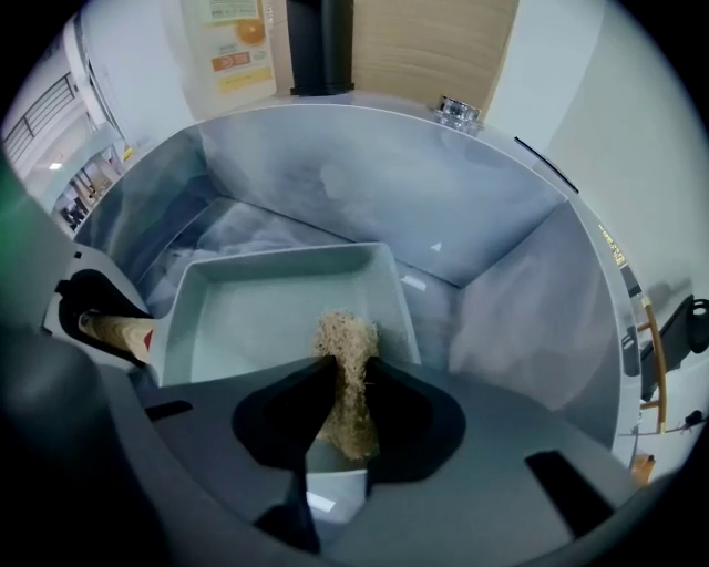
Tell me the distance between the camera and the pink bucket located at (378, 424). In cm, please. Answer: Not in the image.
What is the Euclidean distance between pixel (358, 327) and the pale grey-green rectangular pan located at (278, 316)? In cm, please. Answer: 8.2
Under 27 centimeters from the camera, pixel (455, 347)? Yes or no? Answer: Yes.
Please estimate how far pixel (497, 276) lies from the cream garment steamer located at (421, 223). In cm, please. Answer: Cream garment steamer not found.
